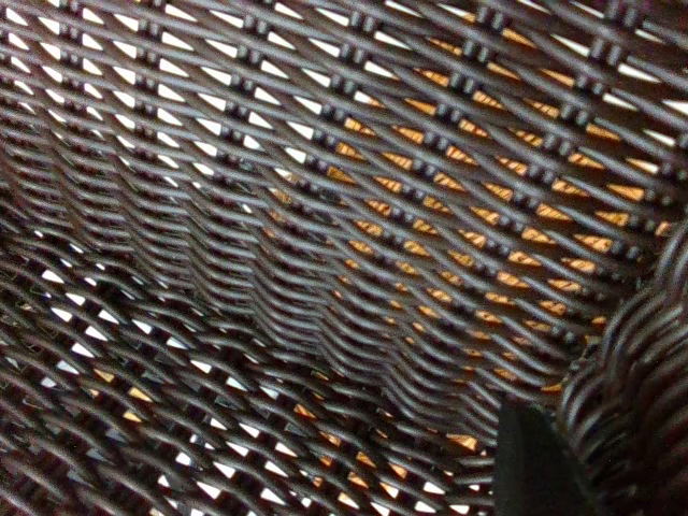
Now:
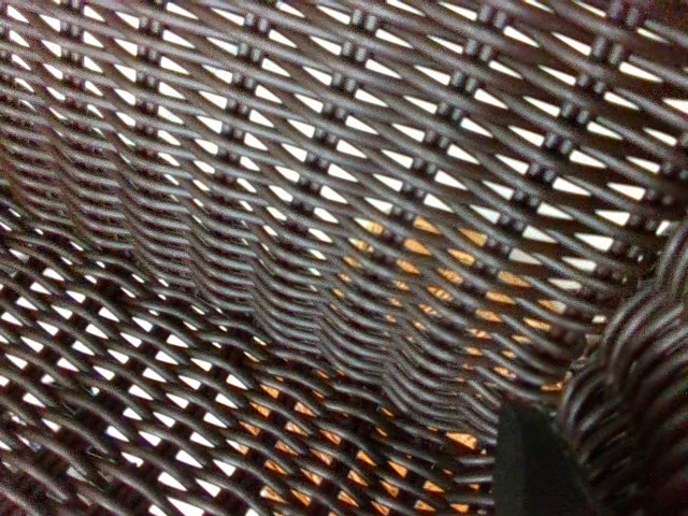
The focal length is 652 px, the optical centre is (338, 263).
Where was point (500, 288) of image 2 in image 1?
moved
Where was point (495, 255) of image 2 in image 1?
moved
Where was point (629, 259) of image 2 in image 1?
moved
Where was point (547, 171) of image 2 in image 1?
moved
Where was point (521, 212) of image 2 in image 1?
moved
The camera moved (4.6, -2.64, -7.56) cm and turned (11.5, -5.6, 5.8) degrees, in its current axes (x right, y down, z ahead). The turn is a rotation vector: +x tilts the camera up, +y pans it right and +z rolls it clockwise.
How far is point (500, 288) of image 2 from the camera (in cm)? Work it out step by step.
In image 1: it moved, so can't triangulate
Depth by eye ≈ 15.1 cm
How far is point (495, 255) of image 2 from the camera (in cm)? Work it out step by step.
In image 1: it moved, so can't triangulate
Depth by eye ≈ 14.8 cm
